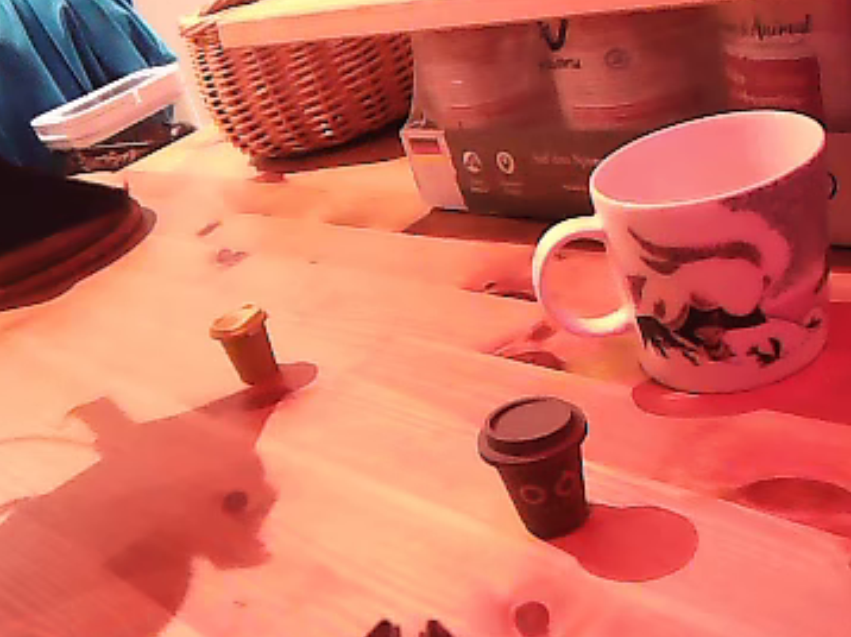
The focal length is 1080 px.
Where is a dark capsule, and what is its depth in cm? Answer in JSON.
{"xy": [536, 464], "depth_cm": 35.5}
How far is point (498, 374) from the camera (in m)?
0.49
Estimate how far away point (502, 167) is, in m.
0.61
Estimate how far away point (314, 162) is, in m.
0.85
